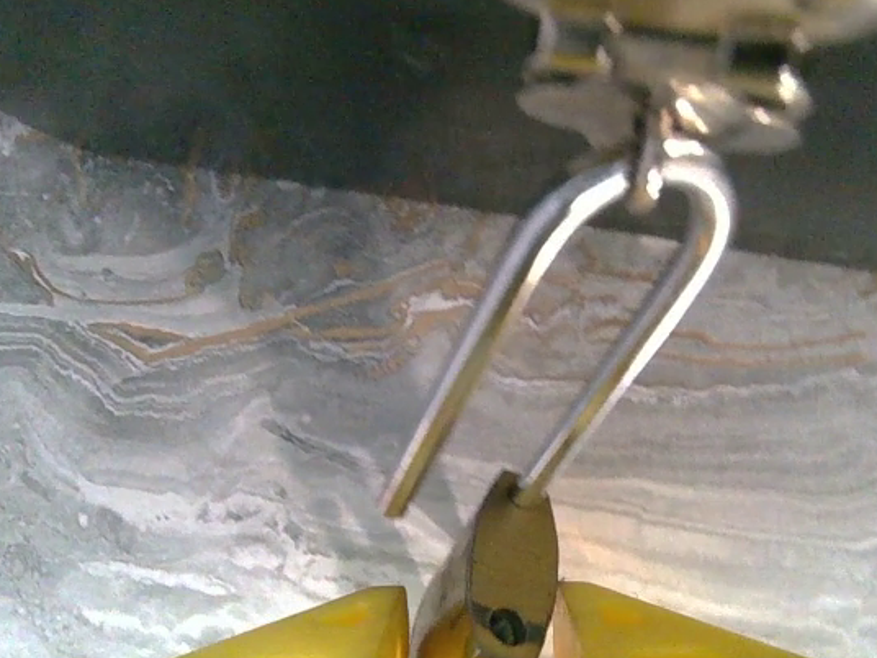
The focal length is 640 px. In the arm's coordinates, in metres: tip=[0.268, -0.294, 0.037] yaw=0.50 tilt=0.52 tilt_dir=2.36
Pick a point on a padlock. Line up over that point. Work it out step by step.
Padlock: pixel (485, 622)
Spot straight below the gripper: (476, 620)
Offset right in the image: about 0.003 m
Offset up in the image: about 0.004 m
Image right, in the arm's axes = (cos(yaw), sin(yaw)) = (cos(0.50), sin(0.50)) = (0.878, 0.479)
Image up, in the arm's axes = (-sin(yaw), cos(yaw)) = (-0.479, 0.878)
Move = offset right * image right + offset up * image up = 0.003 * (0.878, 0.479) + 0.004 * (-0.479, 0.878) = (0.001, 0.005) m
Target = tip + move = (0.268, -0.294) + (0.001, 0.005) = (0.269, -0.289) m
Distance to move = sqrt(0.001^2 + 0.005^2) = 0.005 m
Already lined up (within 0.02 m)? 0.005 < 0.02, so yes
